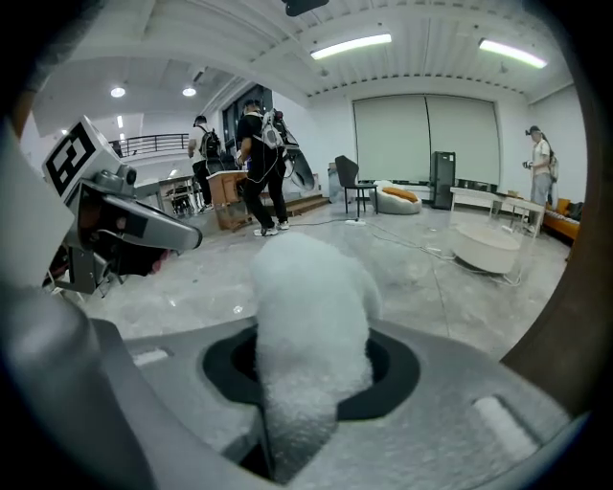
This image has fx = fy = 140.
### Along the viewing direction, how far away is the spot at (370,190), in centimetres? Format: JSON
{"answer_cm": 223.1}

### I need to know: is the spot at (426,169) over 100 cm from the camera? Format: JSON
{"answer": true}

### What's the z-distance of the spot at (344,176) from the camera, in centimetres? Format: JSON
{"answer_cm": 188.5}

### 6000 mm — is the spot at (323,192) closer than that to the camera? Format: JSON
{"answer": true}

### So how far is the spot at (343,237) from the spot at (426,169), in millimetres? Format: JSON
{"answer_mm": 3241}

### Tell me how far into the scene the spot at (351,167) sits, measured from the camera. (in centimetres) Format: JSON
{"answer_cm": 165.9}

